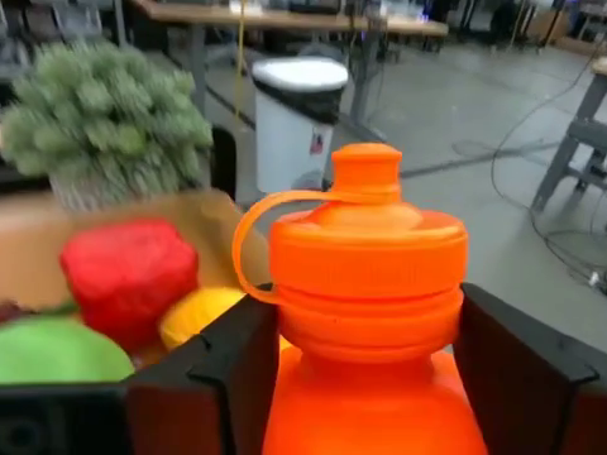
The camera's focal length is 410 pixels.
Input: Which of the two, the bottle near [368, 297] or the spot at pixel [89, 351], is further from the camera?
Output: It would be the spot at pixel [89, 351].
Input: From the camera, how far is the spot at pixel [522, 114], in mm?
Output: About 3676 mm from the camera.
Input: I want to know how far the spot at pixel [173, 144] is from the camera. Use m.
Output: It's about 0.332 m away.
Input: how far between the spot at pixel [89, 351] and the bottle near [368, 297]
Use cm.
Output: They're about 12.1 cm apart.
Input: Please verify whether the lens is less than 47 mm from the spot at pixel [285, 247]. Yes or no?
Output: no
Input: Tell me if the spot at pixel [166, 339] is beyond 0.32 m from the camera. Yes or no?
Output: no
